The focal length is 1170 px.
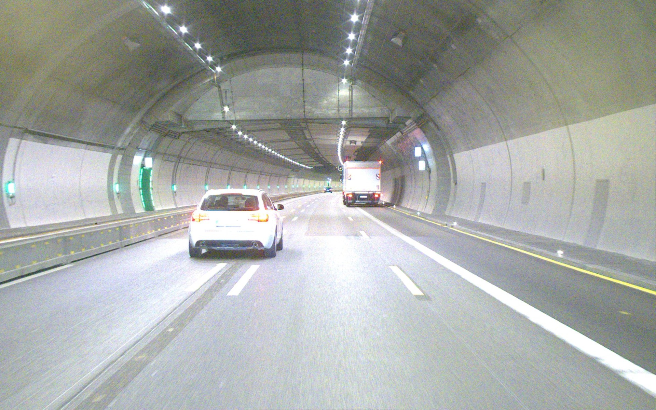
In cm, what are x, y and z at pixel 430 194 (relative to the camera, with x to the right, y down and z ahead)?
(628, -36, 7000)

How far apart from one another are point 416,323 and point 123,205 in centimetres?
4535

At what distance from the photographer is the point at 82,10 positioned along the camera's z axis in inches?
1332

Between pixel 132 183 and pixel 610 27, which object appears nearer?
pixel 610 27

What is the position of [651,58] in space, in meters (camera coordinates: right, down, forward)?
(6.10, -2.64, 21.90)

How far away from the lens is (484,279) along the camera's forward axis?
19252 millimetres

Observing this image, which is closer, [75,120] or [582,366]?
[582,366]

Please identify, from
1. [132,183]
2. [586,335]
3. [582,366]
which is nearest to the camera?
[582,366]

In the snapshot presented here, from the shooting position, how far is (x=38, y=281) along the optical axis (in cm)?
1792

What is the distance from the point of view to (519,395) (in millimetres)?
8617

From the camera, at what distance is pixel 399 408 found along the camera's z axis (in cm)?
804

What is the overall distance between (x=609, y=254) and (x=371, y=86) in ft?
131

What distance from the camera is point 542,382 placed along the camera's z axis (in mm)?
9169

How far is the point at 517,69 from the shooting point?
33.5 m

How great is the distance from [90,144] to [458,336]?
38670 mm

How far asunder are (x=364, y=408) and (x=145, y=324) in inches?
204

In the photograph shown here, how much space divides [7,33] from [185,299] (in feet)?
57.1

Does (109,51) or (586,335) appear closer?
(586,335)

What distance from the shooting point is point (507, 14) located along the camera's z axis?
29173 mm

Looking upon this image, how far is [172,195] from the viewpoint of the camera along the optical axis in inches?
2785

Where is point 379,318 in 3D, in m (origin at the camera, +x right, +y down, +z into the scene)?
(0.62, 1.35, 13.55)

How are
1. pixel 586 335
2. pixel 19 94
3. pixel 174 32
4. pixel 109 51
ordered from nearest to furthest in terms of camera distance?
pixel 586 335
pixel 19 94
pixel 109 51
pixel 174 32

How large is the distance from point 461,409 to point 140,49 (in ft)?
117
